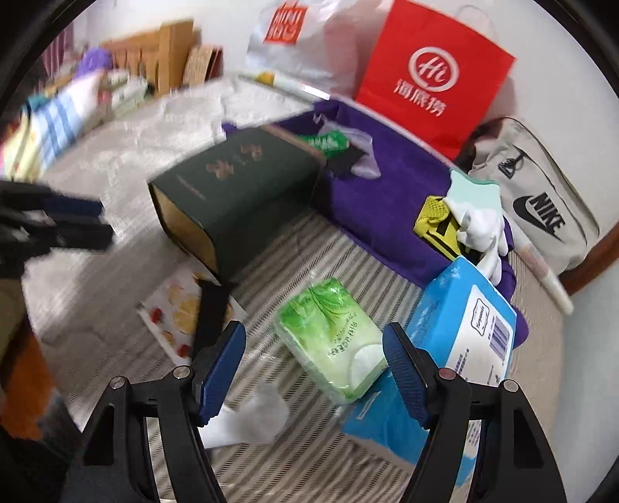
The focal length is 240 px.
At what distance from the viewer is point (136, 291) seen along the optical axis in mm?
148

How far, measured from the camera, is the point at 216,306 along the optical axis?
0.507 ft

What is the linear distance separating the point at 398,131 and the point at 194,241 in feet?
1.085

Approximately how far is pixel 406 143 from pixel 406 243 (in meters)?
0.215

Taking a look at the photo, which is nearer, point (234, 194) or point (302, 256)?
point (234, 194)

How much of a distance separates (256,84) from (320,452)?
1.888 ft

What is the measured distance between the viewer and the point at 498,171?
302 mm

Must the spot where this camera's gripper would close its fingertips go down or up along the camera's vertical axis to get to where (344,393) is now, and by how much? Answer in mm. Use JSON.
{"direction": "down", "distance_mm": 42}

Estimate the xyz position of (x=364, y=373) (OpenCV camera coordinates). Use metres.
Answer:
(0.031, 0.069, 0.137)

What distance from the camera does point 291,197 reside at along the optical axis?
0.173m

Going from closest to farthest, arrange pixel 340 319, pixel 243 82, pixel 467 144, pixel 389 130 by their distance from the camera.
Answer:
pixel 340 319, pixel 389 130, pixel 467 144, pixel 243 82

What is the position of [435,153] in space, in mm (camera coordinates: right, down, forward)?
(193, -174, 315)

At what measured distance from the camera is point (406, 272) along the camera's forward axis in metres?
0.215

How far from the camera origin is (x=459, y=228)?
0.232 m

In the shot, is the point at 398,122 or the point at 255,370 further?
the point at 398,122

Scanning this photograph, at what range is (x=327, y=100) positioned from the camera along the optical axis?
1.033 ft

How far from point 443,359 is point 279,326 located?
0.342 ft

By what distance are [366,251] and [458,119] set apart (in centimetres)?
32.4

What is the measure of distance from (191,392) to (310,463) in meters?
0.115

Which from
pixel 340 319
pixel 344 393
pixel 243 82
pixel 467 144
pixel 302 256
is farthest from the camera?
pixel 243 82

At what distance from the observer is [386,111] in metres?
0.372

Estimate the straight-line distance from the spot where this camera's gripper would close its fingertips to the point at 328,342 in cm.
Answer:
1.9

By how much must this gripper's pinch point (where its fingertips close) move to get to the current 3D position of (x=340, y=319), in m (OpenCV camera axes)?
(0.016, 0.000, 0.025)

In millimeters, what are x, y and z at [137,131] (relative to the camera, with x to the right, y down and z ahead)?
(-264, -198, 241)

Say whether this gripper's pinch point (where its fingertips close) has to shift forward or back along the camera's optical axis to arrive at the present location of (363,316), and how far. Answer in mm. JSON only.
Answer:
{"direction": "forward", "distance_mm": 31}

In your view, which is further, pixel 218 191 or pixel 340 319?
pixel 340 319

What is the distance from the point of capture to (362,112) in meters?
0.320
